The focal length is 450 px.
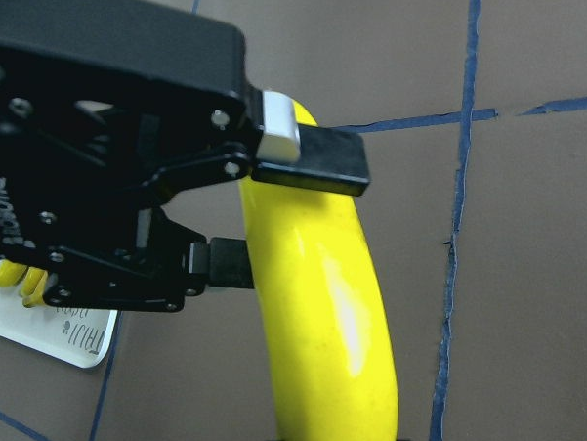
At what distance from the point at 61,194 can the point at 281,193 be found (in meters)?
0.072

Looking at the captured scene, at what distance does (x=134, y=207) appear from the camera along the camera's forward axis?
0.151 meters

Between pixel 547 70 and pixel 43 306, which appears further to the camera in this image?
pixel 43 306

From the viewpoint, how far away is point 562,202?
328mm

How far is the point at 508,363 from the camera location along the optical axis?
0.319 metres

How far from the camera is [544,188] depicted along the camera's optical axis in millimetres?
338

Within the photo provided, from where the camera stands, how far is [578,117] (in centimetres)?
33.8

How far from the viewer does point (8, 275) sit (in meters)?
0.709

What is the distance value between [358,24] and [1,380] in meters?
0.707

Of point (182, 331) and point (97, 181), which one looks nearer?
point (97, 181)

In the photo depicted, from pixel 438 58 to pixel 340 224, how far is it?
327mm

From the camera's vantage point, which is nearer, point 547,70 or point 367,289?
point 367,289

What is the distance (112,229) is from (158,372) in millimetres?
388

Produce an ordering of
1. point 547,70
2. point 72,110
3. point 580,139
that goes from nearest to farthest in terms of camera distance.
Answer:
point 72,110 → point 580,139 → point 547,70

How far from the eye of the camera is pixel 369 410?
12.7cm

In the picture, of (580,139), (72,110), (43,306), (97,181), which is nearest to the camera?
(72,110)

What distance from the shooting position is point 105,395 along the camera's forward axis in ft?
1.780

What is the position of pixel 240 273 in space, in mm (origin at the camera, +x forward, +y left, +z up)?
(212, 25, -25)

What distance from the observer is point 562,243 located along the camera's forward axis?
0.321 meters

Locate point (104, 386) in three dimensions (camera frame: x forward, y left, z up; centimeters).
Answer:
(54.9, 23.0, -20.2)

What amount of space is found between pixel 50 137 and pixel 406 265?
1.009ft

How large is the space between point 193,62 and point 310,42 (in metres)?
0.426

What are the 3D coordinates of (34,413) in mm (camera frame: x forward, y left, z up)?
(611, 351, -261)
